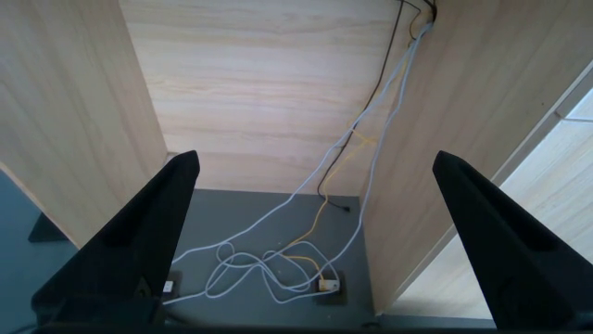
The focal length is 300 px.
In camera coordinates, pixel (147, 104) has a depth of 86 centimetres.
In camera coordinates, pixel (347, 212) has a depth of 115 centimetres.
Pixel (308, 258) has a depth from the camera of 104 centimetres.
From where the picture was taken, pixel (303, 114) is about 91 centimetres away.
In this image, the depth of pixel (178, 67) is roughly 80 centimetres.
Measured in 3D, the distance from pixel (147, 104) to pixel (211, 89) is 18 centimetres.
The real-world distance between pixel (42, 27) and pixel (303, 114) is approximately 60 centimetres.
Pixel (211, 89) is at a depth of 85 centimetres.
